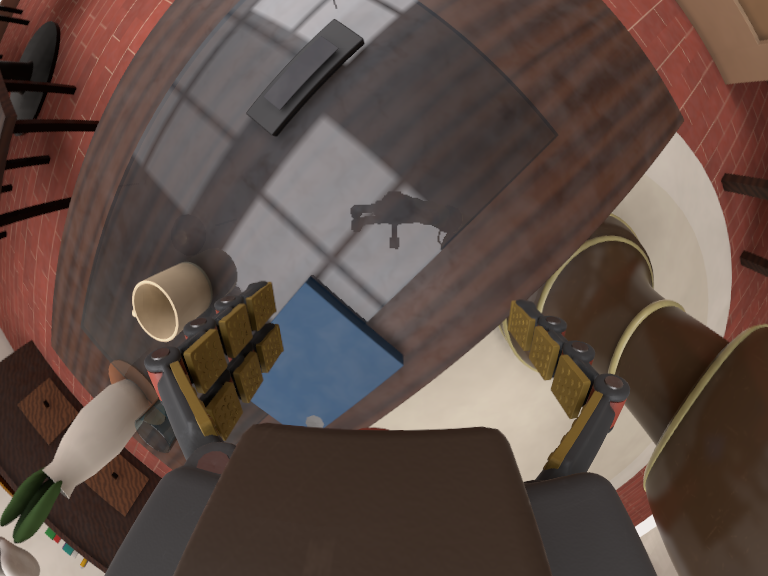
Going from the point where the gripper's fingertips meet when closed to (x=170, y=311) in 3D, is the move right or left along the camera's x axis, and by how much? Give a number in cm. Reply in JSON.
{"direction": "left", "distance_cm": 32.5}

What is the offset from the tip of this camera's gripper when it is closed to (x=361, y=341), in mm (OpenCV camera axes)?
(-34, 53, 223)

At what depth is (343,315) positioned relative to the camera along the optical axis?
380mm

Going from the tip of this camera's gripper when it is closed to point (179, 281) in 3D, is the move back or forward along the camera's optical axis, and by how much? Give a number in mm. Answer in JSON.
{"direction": "forward", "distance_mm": 168}

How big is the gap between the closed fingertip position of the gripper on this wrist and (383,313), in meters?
0.239

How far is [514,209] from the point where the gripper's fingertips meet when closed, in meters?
0.268

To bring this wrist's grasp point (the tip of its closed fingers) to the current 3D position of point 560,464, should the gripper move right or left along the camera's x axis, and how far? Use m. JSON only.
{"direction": "right", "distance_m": 0.040}

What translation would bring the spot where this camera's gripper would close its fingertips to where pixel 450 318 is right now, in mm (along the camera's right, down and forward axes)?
(85, 25, 238)

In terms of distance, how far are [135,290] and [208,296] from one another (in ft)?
0.362

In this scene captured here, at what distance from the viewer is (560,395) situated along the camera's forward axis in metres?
0.103

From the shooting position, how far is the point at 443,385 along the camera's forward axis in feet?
3.384

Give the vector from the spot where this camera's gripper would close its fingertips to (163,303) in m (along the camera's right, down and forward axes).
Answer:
(-0.334, 0.007, 0.207)

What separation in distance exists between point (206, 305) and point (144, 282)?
0.347 ft

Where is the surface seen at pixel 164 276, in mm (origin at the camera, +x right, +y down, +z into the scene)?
(-282, -15, 324)

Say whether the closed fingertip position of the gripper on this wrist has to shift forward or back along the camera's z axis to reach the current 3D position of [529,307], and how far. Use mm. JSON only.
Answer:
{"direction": "back", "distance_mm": 20}

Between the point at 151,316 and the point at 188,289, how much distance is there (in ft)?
0.269

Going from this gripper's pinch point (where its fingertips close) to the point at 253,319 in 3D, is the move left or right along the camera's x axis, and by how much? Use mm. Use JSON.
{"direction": "left", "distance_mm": 70}

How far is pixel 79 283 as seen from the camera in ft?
1.365

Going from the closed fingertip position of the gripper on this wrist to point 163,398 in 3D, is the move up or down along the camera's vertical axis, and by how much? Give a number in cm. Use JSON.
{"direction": "down", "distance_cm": 1.9}

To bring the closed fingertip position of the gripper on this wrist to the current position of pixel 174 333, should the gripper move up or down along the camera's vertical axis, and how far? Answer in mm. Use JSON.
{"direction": "down", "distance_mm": 42}
